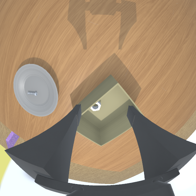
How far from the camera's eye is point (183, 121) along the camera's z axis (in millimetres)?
333

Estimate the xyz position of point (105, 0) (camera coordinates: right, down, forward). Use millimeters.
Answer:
(18, -233, 133)

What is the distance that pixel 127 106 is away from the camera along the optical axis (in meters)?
0.258

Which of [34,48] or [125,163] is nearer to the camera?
[34,48]

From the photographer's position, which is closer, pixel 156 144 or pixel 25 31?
pixel 156 144

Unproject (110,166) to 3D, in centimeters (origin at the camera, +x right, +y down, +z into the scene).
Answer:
(7.5, 41.7, 45.4)

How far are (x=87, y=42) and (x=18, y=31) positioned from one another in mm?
213

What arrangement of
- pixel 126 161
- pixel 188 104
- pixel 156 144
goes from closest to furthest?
1. pixel 156 144
2. pixel 188 104
3. pixel 126 161

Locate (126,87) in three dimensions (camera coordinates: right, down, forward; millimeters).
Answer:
(76, -27, 236)

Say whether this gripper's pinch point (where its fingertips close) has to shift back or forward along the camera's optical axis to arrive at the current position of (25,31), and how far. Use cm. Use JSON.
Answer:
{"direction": "forward", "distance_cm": 2.6}

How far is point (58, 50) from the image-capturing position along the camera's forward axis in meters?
0.185

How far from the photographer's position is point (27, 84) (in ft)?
0.692

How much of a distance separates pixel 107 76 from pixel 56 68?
13.0 cm

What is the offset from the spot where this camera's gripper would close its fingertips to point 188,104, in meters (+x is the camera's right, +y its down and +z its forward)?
(0.413, 0.013, 0.163)

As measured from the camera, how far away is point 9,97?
0.226 m

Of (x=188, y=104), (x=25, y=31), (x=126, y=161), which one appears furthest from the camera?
(x=126, y=161)

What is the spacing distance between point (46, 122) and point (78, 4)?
356 millimetres

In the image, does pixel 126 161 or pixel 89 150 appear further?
pixel 126 161

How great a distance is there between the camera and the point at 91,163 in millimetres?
415

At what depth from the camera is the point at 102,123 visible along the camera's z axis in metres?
0.282

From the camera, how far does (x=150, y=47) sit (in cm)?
19.0

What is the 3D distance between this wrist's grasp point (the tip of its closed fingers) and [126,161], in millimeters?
500

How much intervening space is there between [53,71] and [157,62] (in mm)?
276

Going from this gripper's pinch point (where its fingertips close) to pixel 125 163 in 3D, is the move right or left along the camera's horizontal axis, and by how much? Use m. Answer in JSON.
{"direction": "right", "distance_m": 0.157}

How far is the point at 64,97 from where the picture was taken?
24.0 centimetres

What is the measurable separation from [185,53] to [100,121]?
37.7 centimetres

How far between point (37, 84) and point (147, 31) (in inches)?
12.60
